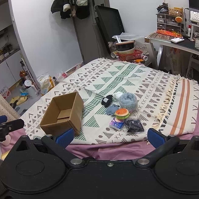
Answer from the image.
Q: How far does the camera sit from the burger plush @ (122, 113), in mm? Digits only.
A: 439
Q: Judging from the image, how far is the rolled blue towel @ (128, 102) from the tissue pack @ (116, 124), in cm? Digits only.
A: 10.6
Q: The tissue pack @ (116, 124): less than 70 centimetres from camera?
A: Yes.
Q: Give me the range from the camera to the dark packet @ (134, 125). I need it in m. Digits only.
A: 0.416
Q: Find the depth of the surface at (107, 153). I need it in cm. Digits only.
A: 38.0
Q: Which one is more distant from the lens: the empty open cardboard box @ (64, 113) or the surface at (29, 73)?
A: surface at (29, 73)
